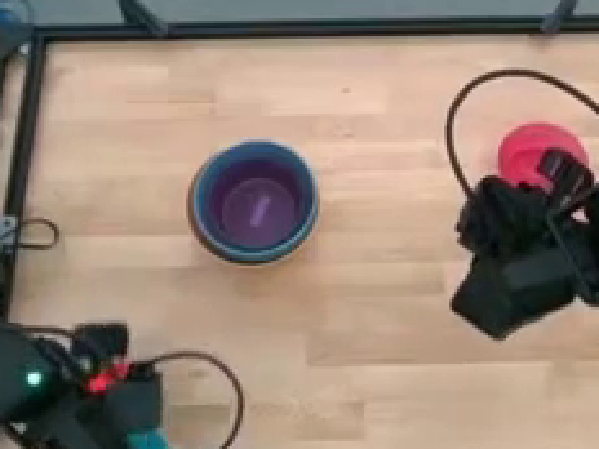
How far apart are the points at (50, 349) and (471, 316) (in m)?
0.371
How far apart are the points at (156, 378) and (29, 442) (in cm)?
14.9
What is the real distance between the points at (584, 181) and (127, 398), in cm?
49.7
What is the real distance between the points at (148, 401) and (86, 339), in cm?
10.9
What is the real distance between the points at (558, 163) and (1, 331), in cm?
51.3
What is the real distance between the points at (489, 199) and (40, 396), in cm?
42.2
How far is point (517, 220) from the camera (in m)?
0.722
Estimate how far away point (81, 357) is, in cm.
87.6
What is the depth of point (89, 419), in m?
0.740
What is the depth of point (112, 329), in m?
0.884
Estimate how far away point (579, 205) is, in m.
0.638
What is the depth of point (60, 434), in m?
0.721
